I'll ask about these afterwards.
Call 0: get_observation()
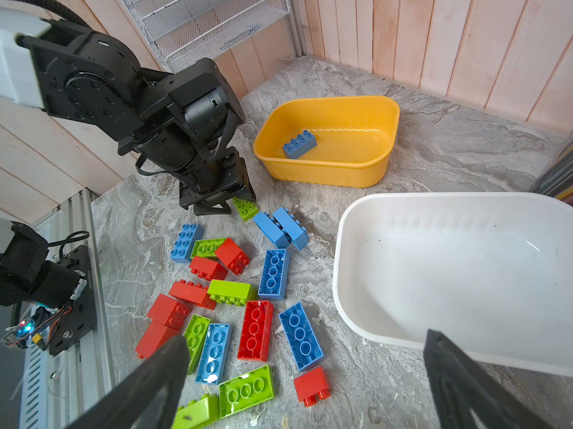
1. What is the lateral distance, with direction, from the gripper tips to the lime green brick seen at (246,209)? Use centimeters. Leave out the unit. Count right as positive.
-9.8
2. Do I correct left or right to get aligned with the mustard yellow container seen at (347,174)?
right
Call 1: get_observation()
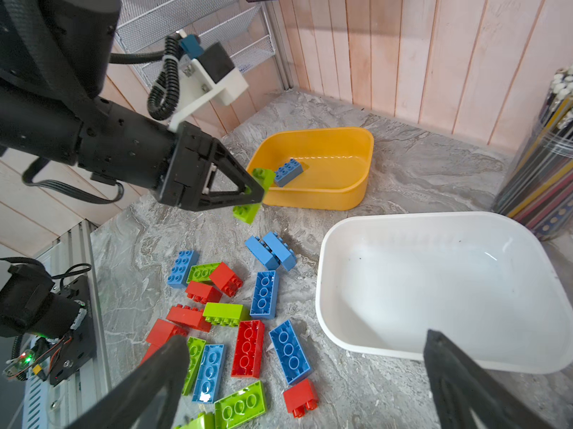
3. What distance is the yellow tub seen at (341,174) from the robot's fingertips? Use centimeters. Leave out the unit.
42.3
